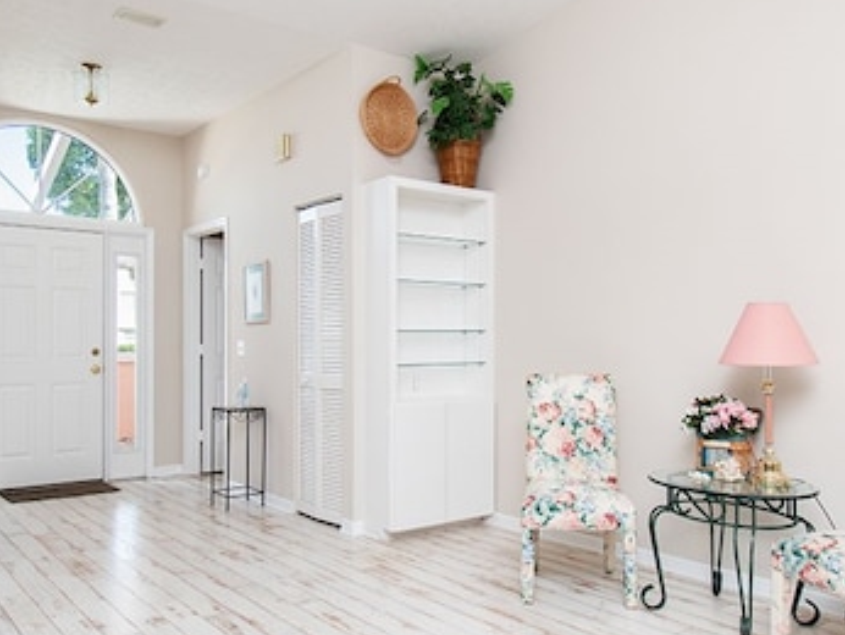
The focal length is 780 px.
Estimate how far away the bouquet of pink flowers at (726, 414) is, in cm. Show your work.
Endpoints: (682, 418), (761, 418)
Physical size ≈ 33.6 cm
Apparent size = 761 − 682 = 79 px
Distance = focal length × physical size ÷ apparent size = 780 × 33.6 ÷ 79 = 331.7 cm
